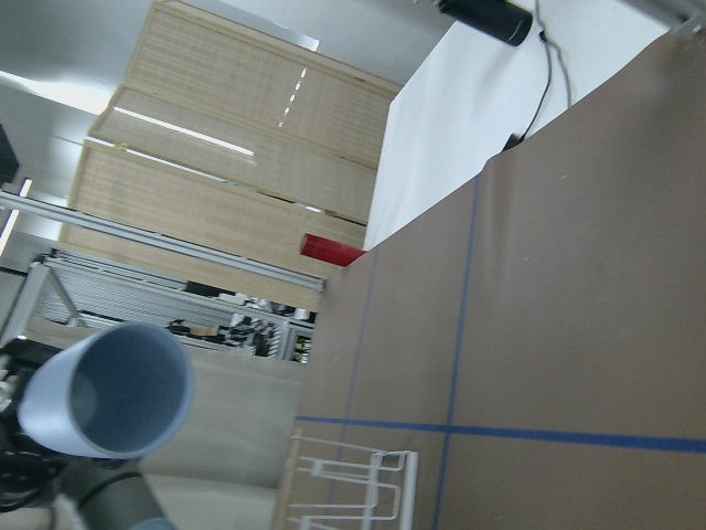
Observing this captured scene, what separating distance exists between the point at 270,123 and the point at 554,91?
1.468 meters

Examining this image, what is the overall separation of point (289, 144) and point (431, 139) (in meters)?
0.949

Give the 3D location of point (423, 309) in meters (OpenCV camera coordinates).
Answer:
(0.121, 0.081, 0.886)

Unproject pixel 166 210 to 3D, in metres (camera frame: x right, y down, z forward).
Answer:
(-0.684, -0.194, 1.861)

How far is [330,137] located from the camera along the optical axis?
214.7 centimetres

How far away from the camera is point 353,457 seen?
3.216 ft

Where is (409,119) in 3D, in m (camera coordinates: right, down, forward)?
(0.167, -0.425, 1.507)

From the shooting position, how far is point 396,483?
0.803m

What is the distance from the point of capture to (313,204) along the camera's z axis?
201.0 centimetres

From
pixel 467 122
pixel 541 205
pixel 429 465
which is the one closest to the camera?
pixel 541 205

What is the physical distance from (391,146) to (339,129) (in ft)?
1.979

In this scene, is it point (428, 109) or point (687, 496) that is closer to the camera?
point (687, 496)

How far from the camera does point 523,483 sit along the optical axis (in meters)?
0.551

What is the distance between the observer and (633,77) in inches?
21.86

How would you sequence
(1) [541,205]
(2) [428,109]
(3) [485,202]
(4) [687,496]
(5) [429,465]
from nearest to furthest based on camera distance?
(4) [687,496], (1) [541,205], (5) [429,465], (3) [485,202], (2) [428,109]

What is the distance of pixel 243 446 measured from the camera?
1842mm

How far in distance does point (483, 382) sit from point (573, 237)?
21.9 cm

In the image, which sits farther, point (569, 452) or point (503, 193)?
point (503, 193)

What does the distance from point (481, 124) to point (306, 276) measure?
2.273 feet

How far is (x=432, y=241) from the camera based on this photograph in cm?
91.8

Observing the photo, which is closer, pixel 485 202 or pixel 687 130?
pixel 687 130

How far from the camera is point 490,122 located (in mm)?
1009

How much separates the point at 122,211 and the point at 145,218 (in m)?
0.077
